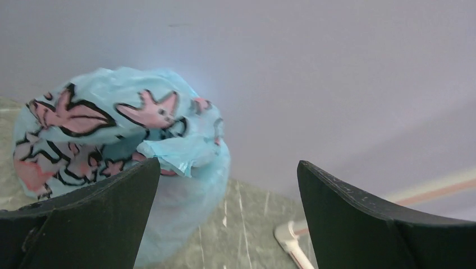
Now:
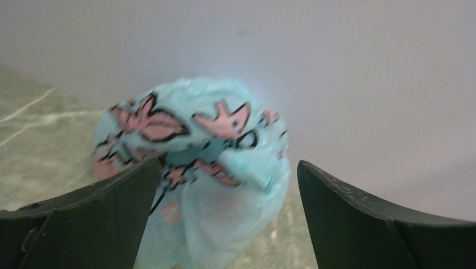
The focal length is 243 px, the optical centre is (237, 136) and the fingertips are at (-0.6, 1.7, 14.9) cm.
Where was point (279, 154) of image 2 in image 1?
[214, 140]
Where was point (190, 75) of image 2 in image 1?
[118, 65]
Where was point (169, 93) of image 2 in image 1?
[88, 85]
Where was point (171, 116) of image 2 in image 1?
[93, 108]
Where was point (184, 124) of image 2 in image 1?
[108, 116]
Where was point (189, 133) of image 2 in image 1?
[115, 124]
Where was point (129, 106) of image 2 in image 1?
[46, 100]
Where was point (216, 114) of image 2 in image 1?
[142, 103]
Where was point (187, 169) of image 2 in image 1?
[126, 162]
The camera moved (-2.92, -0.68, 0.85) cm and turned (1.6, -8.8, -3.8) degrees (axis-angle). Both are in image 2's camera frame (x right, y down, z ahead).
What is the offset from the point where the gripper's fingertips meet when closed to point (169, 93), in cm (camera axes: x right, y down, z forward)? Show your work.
Match in image 1: (88, 85)
Lens distortion: small
Corrected for the turn = (88, 85) rotated by (-1.6, 8.8, 3.8) degrees = (139, 88)
Disparity in x = 139 - 169 = -30 px
Pixels from centre = 139 - 237 = -98 px
Depth = (focal length * move right - pixels from centre * move ahead) / disparity = (243 * (-2.92) - (-98) * 0.85) / (-30) = (-709.56 - (-83.3)) / (-30) = -626.26 / (-30) = 20.9 cm
Right of the camera = (x - centre x) * depth / focal length = (169 - 237) * 20.9 / 243 = -5.8 cm
Down from the camera = (y - centre y) * depth / focal length = (93 - 136) * 20.9 / 243 = -3.7 cm
Offset = (right, down, depth) - fingertips = (-5.8, -3.7, 20.9) - (-0.6, 1.7, 14.9) = (-5.2, -5.4, 6.0) cm
Between the fingers? no
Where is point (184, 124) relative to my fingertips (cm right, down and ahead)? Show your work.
Match in image 1: (108, 116)
Lens distortion: small
Corrected for the turn = (108, 116) rotated by (-1.6, 8.8, 3.8) degrees = (154, 117)
Disparity in x = 154 - 184 = -30 px
Pixels from centre = 154 - 237 = -83 px
Depth = (focal length * move right - pixels from centre * move ahead) / disparity = (243 * (-2.92) - (-83) * 0.85) / (-30) = (-709.56 - (-70.55)) / (-30) = -639.01 / (-30) = 21.3 cm
Right of the camera = (x - centre x) * depth / focal length = (184 - 237) * 21.3 / 243 = -4.6 cm
Down from the camera = (y - centre y) * depth / focal length = (124 - 136) * 21.3 / 243 = -1.1 cm
Offset = (right, down, depth) - fingertips = (-4.6, -1.1, 21.3) - (-0.6, 1.7, 14.9) = (-4.0, -2.8, 6.4) cm
Between the fingers? no
